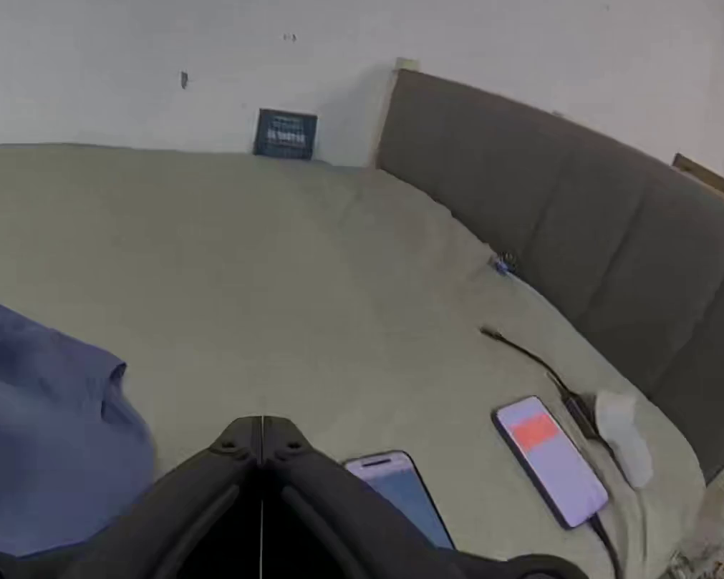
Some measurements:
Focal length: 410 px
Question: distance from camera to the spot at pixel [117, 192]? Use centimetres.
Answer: Approximately 61.9 centimetres

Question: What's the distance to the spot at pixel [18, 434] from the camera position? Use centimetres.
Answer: Approximately 22.7 centimetres

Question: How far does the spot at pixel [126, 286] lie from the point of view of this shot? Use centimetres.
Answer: Approximately 42.9 centimetres

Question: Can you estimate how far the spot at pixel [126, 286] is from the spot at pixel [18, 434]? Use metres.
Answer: Approximately 0.238 metres

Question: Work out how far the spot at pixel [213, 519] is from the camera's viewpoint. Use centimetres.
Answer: Approximately 6.9 centimetres

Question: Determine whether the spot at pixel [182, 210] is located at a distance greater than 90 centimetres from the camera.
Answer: No

